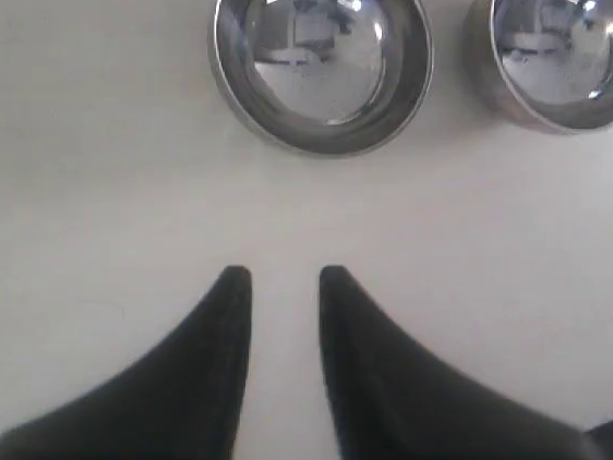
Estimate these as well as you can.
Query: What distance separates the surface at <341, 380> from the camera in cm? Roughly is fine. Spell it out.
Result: eleven centimetres
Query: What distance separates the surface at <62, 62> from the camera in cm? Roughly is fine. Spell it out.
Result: thirty-three centimetres
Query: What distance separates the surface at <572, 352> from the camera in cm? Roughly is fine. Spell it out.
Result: forty-four centimetres
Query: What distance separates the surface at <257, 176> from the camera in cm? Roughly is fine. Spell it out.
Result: thirty-six centimetres
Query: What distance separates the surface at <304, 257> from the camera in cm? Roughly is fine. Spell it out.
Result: thirty-seven centimetres
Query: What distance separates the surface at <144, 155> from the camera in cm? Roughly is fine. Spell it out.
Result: thirty-four centimetres
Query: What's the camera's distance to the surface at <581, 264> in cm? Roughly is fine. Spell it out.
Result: forty-five centimetres
